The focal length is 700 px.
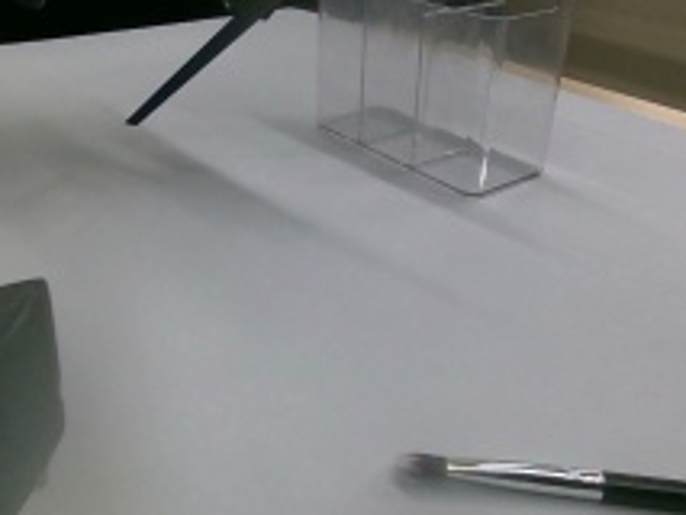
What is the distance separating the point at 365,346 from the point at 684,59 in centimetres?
141.8

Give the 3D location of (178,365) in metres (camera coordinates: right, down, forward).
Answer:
(-0.053, 0.035, 0.226)

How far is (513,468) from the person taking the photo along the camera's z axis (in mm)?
186

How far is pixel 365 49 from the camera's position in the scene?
1.189 ft

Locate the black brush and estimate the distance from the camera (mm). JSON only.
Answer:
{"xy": [600, 484], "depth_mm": 181}

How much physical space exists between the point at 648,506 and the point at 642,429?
3.0cm

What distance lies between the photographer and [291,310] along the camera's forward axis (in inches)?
9.99

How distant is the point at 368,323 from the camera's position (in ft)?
0.814

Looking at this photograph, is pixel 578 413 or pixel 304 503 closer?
pixel 304 503

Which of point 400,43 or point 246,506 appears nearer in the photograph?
point 246,506

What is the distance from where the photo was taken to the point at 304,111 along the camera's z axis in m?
0.444

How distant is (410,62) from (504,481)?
0.716 ft

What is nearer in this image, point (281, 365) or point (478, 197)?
point (281, 365)

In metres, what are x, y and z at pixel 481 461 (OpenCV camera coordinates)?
(0.037, 0.055, 0.187)

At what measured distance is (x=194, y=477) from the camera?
0.186m

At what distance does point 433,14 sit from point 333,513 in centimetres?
23.0

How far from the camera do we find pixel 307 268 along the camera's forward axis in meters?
0.279

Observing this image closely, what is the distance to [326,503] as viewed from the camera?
0.179 meters
